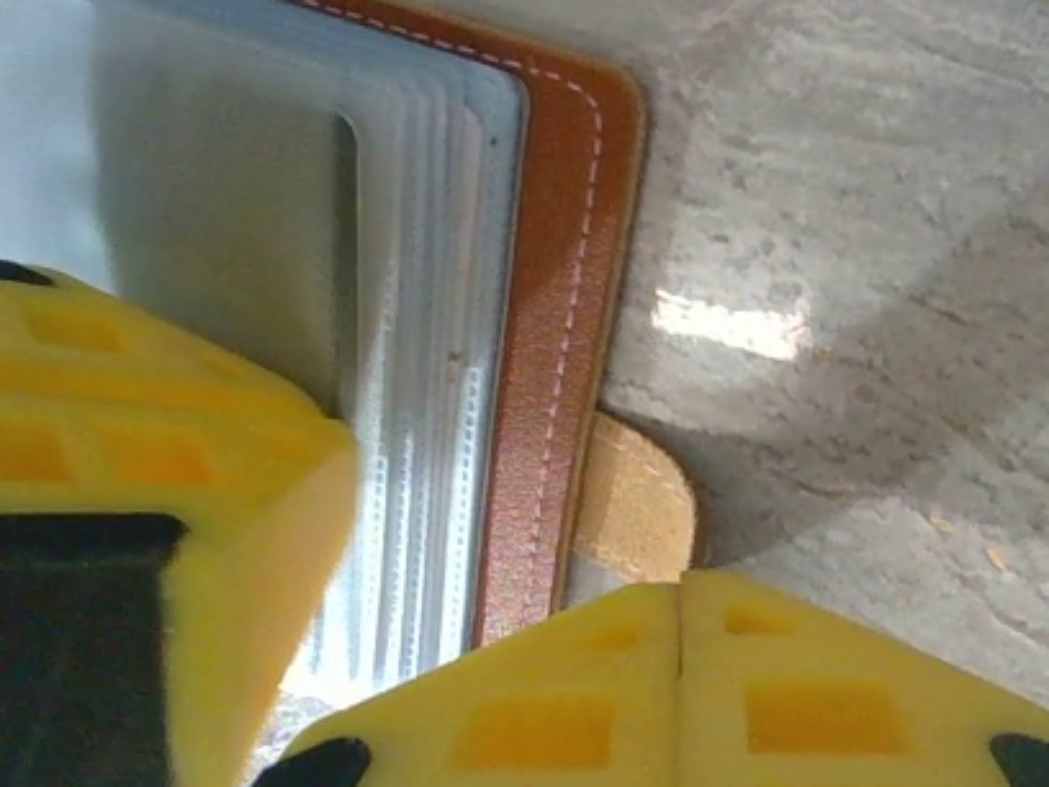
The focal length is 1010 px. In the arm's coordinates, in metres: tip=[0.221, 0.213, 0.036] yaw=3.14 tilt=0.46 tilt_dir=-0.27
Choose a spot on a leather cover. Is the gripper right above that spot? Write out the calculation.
Leather cover: at (587, 117)
Where the gripper would land: (767, 494)
Offset right in the image ≈ -0.018 m
Offset up in the image ≈ 0.043 m
Image right, in the arm's axes = (cos(yaw), sin(yaw)) = (cos(3.14), sin(3.14)) = (-1.000, 0.002)
Image up, in the arm's axes = (-sin(yaw), cos(yaw)) = (-0.002, -1.000)
Move = offset right × image right + offset up × image up = -0.018 × (-1.000, 0.002) + 0.043 × (-0.002, -1.000) = (0.018, -0.043) m
Target = tip + move = (0.221, 0.213) + (0.018, -0.043) = (0.239, 0.170) m
Distance to move = √(0.018² + (-0.043)²) = 0.047 m
Lined up (within 0.02 m)? 0.047 ≥ 0.02, so no
